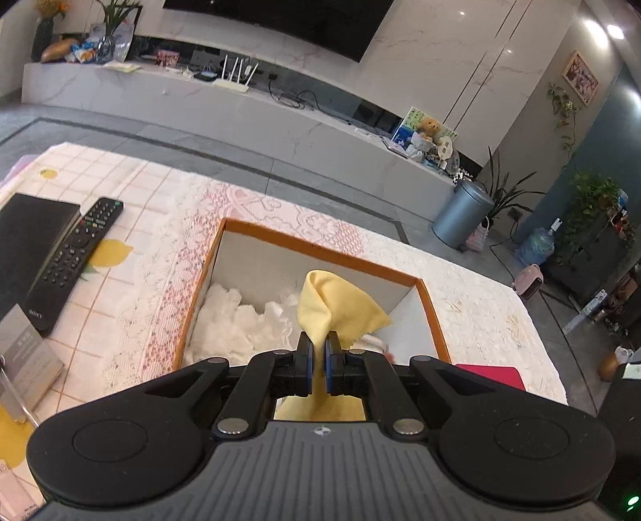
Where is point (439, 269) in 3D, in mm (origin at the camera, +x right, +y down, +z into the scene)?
(242, 0, 579)

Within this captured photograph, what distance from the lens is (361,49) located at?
1.265 metres

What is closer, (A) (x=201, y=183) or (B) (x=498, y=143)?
(A) (x=201, y=183)

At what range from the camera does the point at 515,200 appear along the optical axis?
2063mm

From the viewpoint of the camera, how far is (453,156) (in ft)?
5.778

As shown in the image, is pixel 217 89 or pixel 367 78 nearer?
pixel 217 89

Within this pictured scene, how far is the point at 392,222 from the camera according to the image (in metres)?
1.594

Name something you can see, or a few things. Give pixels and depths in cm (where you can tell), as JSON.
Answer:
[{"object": "lace tablecloth", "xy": [481, 317]}, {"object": "orange-rimmed white box", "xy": [320, 251], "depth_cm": 27.0}, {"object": "card", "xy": [24, 361]}, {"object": "black book", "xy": [28, 241]}, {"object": "black remote", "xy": [76, 257], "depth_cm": 24.6}, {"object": "yellow cloth", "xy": [333, 305], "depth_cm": 14.7}]

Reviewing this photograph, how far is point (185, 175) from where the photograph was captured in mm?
450

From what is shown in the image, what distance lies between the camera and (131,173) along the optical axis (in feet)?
1.301

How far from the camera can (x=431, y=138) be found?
1592 millimetres

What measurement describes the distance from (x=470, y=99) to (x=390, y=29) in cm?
68.3

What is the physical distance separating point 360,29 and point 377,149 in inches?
27.43

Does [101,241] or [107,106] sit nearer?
[101,241]

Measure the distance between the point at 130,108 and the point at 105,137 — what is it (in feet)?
0.924

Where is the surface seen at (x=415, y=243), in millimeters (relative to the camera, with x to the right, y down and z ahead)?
(500, -135, 1536)

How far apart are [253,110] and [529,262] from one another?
97.56 inches

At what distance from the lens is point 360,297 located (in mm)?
155
